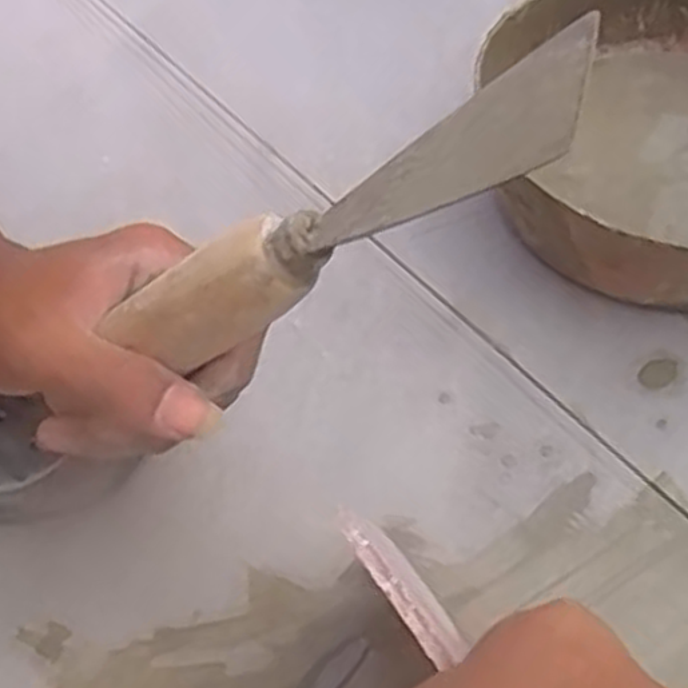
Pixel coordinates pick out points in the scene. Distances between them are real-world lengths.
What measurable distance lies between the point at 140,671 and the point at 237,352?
0.402 ft

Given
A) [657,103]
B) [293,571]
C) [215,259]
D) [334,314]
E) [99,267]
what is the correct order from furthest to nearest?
1. [657,103]
2. [334,314]
3. [293,571]
4. [99,267]
5. [215,259]

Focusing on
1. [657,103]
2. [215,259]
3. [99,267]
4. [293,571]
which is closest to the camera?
[215,259]

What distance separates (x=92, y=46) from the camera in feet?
1.833

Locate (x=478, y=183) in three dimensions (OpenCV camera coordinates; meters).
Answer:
(0.032, -0.038, 0.229)

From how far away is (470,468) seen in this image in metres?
0.394

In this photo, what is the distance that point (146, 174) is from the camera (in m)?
0.487

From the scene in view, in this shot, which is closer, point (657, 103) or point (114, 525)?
point (114, 525)

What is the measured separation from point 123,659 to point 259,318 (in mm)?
146

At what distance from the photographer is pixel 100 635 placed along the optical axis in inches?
14.29

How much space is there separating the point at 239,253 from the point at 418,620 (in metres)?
0.119

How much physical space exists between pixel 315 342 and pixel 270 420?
4.3cm

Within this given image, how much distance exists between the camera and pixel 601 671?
18.5 cm

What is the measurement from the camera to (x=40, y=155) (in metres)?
0.513

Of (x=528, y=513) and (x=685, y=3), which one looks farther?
(x=685, y=3)

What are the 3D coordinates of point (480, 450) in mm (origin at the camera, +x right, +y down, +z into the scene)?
(55, 42, 398)

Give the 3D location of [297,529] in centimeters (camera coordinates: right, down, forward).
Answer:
(-1.8, 7.1, 38.2)

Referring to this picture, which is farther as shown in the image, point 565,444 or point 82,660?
point 565,444

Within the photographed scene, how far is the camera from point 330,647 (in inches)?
13.91

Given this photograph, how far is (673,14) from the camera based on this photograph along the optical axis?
19.20 inches

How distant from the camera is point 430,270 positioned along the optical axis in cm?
44.8

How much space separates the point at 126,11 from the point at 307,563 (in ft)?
1.210

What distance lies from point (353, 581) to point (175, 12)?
371 millimetres
